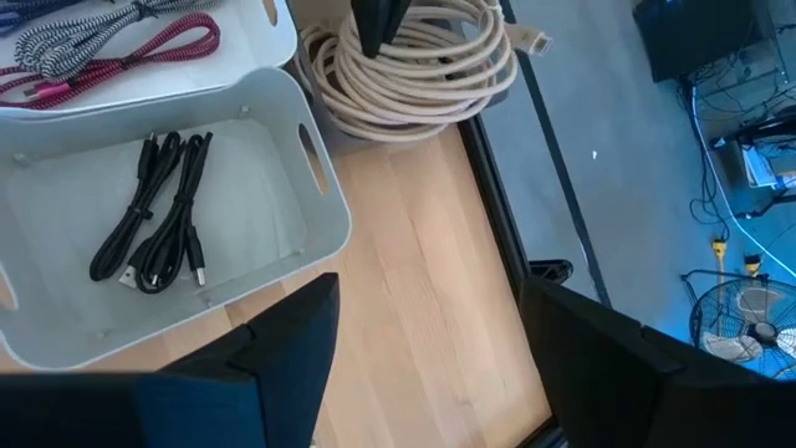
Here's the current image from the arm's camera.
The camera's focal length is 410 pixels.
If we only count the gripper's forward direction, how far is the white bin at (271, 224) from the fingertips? 0.222 m.
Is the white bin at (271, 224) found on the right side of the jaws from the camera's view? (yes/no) no
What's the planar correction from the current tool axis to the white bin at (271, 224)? Left by 0.114 m and down by 0.065 m.
